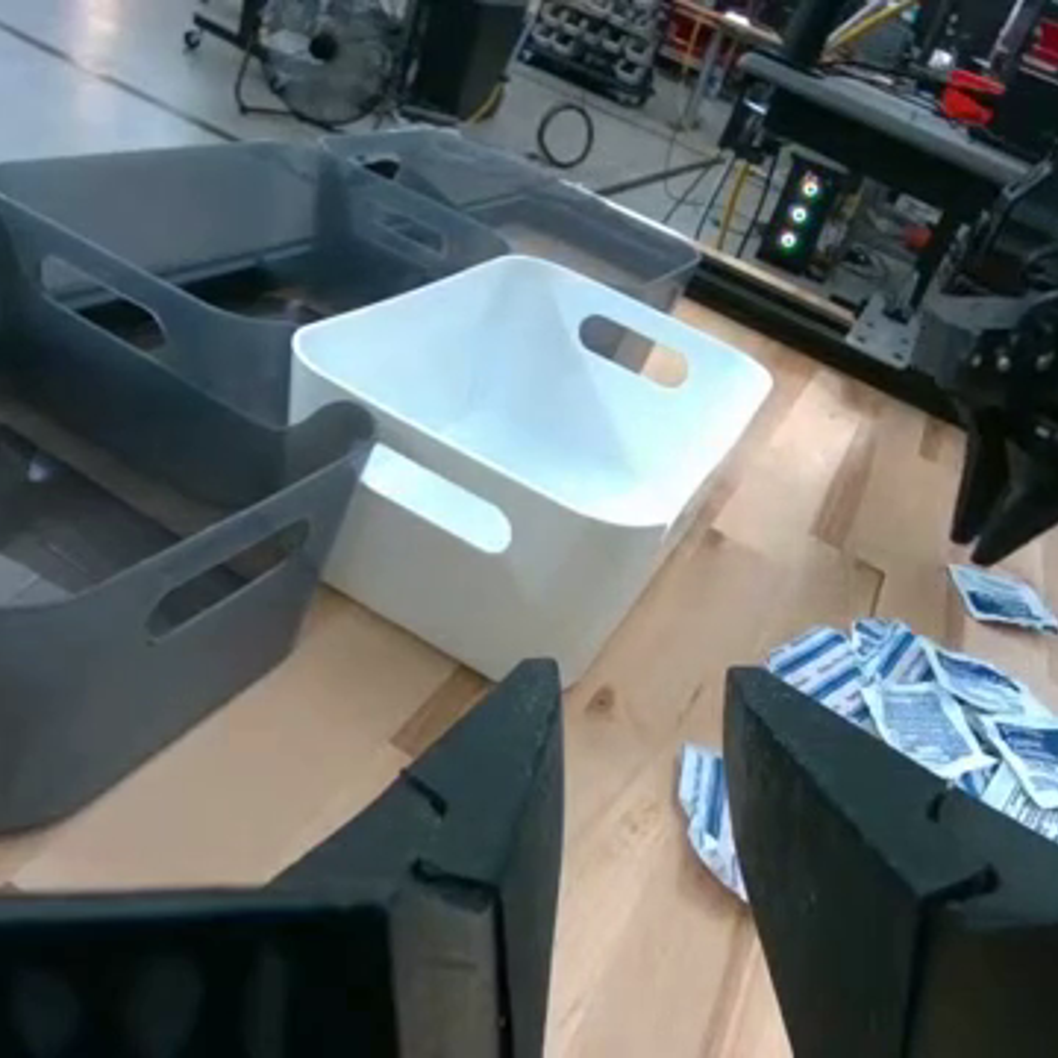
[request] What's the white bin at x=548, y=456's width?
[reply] 14 cm
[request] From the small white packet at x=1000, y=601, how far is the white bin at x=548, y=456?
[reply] 27 cm
